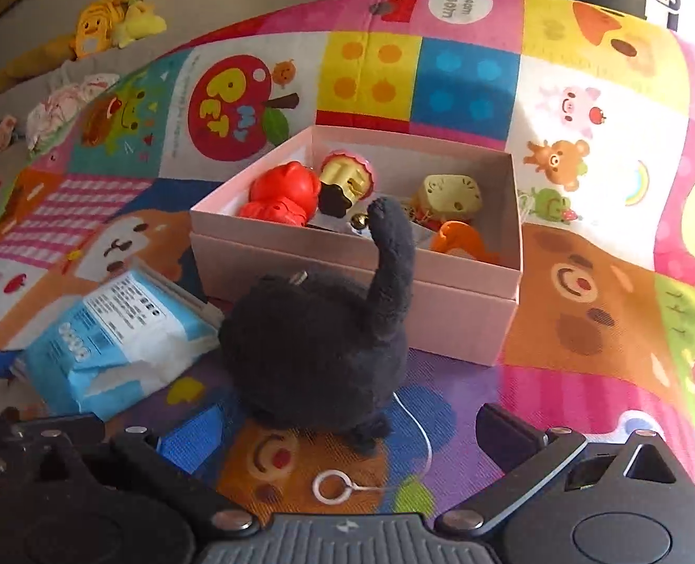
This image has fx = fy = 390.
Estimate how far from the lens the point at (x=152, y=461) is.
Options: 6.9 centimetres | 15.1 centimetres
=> 6.9 centimetres
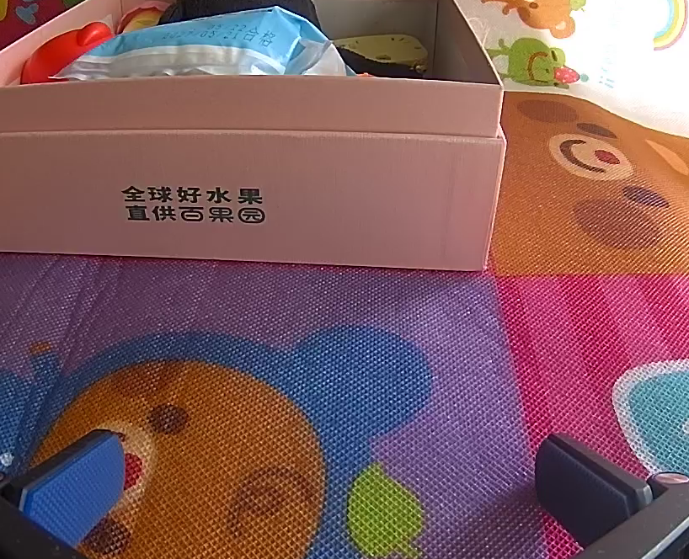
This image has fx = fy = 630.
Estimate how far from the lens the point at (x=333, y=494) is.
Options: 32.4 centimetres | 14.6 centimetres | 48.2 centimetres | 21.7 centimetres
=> 14.6 centimetres
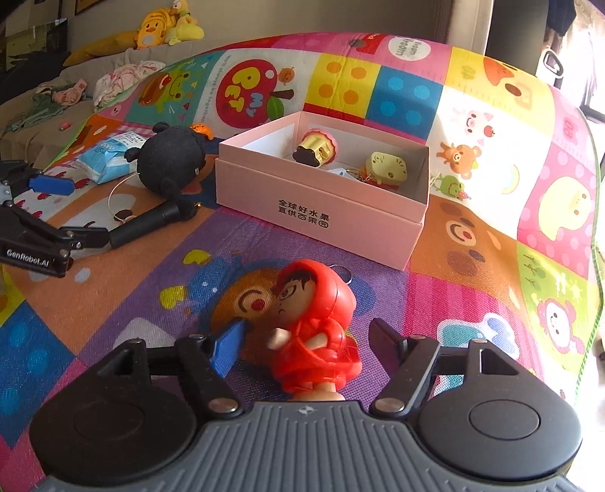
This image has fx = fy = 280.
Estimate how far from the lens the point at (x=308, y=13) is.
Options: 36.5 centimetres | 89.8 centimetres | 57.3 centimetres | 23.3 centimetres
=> 89.8 centimetres
